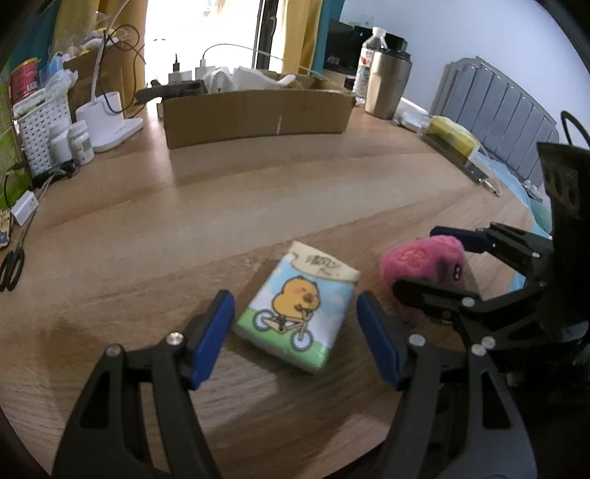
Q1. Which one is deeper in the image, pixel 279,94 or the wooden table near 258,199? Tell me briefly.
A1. Pixel 279,94.

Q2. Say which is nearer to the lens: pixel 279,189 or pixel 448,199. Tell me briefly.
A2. Going with pixel 279,189.

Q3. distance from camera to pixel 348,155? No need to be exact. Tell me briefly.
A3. Maybe 27 centimetres.

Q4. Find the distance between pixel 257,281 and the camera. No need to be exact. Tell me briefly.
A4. Looks like 14 centimetres.

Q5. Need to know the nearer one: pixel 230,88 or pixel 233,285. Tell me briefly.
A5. Should be pixel 233,285.

